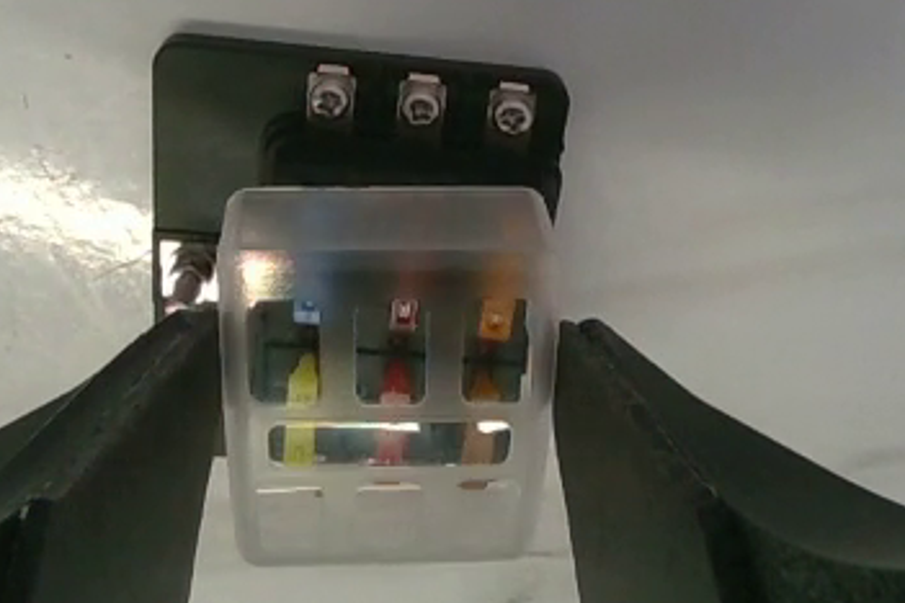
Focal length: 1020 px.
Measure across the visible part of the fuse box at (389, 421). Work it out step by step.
True span ≈ 5.9 cm
Endpoints: (384, 189), (392, 560)
Span in the image = √((392 - 384)² + (560 - 189)²) = 371 px
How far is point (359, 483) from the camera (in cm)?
15.4
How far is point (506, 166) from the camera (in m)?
0.173
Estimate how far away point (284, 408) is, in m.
0.149
